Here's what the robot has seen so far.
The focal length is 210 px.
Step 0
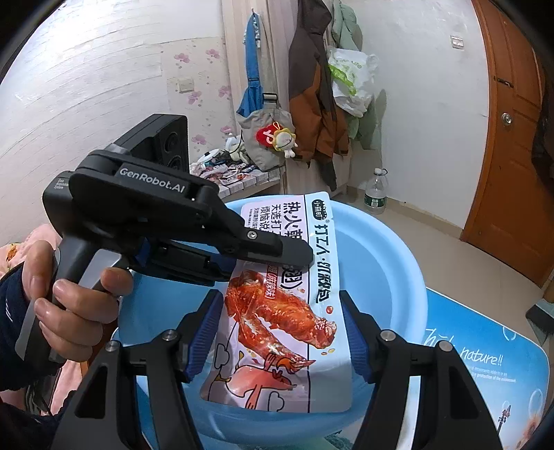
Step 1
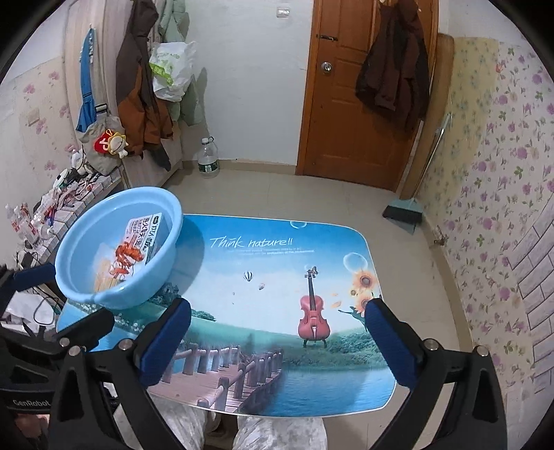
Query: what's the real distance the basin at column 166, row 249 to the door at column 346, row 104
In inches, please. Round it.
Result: 59 inches
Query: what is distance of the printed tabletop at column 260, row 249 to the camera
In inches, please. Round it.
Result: 15 inches
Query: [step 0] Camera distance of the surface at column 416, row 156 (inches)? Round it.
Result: 44 inches
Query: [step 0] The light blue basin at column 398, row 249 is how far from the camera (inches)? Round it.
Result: 6 inches
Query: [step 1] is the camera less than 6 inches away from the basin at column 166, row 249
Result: no
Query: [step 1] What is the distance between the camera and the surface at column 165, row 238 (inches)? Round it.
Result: 13 inches
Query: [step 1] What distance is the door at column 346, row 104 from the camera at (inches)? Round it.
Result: 48 inches
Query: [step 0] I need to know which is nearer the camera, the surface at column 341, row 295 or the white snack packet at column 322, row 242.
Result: the surface at column 341, row 295
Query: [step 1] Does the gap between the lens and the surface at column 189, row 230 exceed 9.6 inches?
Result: yes
